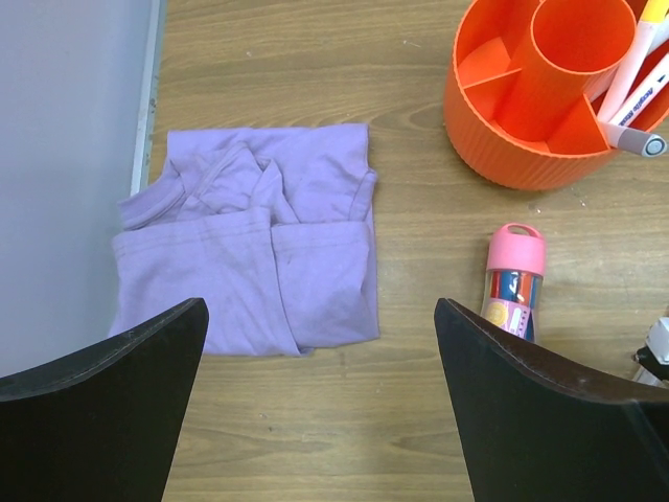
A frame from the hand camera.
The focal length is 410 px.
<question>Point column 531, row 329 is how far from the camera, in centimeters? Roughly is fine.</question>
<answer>30 cm</answer>
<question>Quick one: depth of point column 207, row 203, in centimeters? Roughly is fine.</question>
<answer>36 cm</answer>
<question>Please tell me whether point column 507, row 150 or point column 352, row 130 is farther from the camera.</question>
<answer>Point column 352, row 130</answer>
